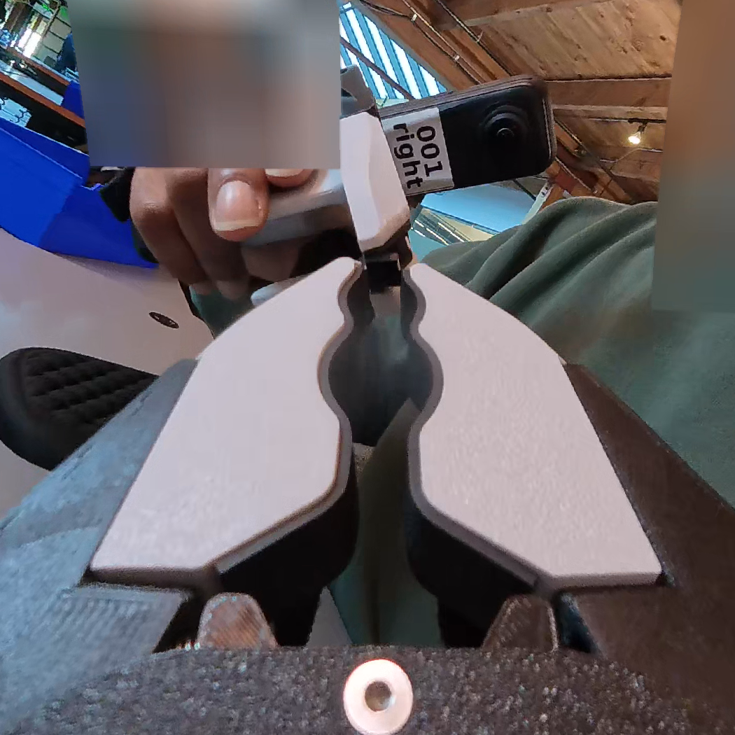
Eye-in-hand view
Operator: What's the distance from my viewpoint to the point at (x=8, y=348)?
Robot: It's 0.401m away.
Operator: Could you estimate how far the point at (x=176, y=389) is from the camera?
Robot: 0.090m.
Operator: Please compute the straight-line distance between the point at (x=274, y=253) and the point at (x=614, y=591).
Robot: It's about 0.179m.
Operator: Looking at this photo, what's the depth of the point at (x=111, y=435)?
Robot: The point at (x=111, y=435) sits about 0.082m away.
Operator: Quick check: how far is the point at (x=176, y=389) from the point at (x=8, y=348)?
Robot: Best guess: 0.380m.
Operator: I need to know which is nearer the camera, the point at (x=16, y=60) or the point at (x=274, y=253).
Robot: The point at (x=274, y=253).
